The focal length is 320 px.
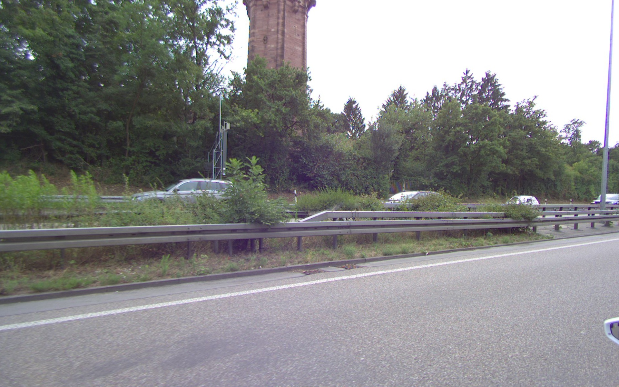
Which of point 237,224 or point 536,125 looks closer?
point 237,224

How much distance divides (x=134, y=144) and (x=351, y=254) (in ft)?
63.5

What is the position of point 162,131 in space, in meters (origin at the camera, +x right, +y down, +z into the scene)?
(-9.84, -4.09, 20.85)

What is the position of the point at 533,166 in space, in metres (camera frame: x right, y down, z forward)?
(30.20, -3.82, 43.33)

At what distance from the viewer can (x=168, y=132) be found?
77.7 feet

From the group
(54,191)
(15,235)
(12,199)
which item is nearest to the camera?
(15,235)

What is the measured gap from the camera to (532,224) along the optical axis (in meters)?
12.5

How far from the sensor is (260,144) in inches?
998

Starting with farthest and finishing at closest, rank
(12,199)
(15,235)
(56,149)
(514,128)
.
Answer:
(514,128)
(56,149)
(12,199)
(15,235)

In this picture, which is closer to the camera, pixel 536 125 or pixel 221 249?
pixel 221 249

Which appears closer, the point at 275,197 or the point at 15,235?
the point at 15,235

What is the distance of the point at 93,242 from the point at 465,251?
28.0ft

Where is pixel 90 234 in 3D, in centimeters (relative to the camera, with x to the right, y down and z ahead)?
(-360, 61, 517)

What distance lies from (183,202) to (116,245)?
197cm

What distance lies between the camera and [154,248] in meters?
6.19

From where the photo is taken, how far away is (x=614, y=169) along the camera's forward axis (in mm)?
72005

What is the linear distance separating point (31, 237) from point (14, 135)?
79.5 ft

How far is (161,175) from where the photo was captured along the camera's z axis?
21.9 metres

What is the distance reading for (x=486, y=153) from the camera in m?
36.9

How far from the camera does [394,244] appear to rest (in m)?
8.38

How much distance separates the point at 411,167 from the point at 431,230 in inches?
1323

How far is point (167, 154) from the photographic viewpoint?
2285cm

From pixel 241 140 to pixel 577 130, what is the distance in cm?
7943
